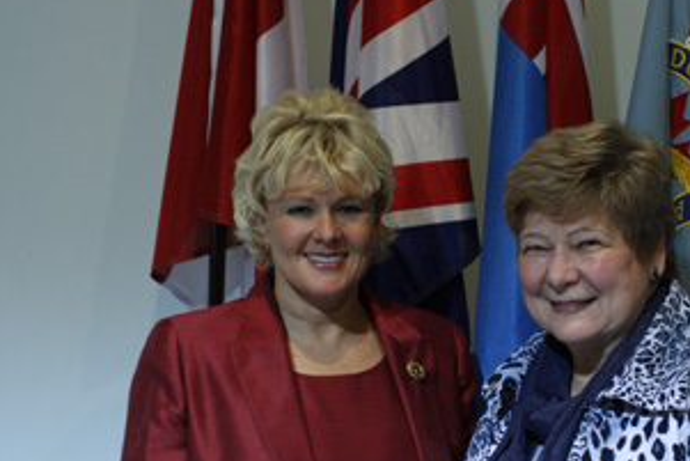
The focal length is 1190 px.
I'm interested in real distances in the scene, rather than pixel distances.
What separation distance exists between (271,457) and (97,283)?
1170 mm

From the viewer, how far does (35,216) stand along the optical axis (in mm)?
2822

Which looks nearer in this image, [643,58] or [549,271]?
[549,271]

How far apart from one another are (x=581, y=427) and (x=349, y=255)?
49cm

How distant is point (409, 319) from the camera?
6.37ft

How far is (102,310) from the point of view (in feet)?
9.12

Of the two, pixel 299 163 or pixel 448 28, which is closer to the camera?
pixel 299 163

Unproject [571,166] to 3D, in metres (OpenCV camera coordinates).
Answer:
(0.29, -0.08, 1.50)

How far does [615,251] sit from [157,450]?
29.0 inches

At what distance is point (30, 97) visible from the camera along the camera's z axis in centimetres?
283

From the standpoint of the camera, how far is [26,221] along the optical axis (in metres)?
2.83

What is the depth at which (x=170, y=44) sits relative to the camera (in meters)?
2.75

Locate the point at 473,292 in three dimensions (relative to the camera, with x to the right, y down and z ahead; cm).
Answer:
(28, 13, 256)

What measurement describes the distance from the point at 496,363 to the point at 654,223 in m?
0.71

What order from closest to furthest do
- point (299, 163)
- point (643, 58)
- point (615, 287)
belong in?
point (615, 287)
point (299, 163)
point (643, 58)

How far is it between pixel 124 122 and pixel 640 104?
3.94 ft

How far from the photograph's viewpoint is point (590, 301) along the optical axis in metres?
1.51

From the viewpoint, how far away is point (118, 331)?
277 centimetres

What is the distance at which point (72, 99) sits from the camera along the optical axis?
9.20ft

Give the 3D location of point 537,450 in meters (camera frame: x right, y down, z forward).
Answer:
(0.26, 0.29, 1.57)

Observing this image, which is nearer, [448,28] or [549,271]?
[549,271]

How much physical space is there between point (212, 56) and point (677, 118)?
3.03 ft

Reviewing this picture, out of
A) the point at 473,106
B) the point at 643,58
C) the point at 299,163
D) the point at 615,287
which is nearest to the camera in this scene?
the point at 615,287
